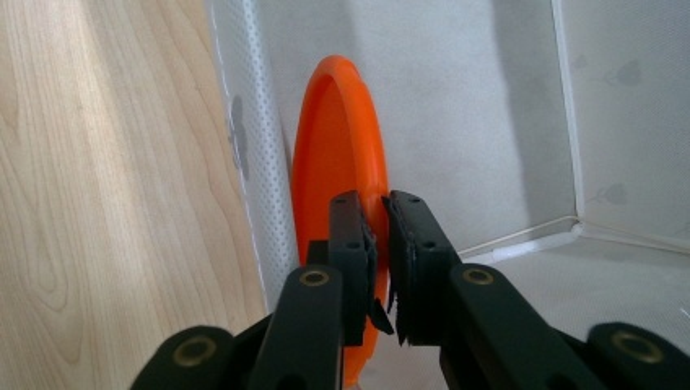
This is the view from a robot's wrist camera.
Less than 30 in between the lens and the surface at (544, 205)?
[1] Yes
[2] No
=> 1
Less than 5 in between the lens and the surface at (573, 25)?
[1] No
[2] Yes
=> 1
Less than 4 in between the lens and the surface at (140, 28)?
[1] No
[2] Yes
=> 1
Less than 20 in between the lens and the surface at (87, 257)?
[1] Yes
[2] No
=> 1
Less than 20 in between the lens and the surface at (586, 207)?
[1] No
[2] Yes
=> 2
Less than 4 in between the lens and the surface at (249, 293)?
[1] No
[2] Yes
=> 1
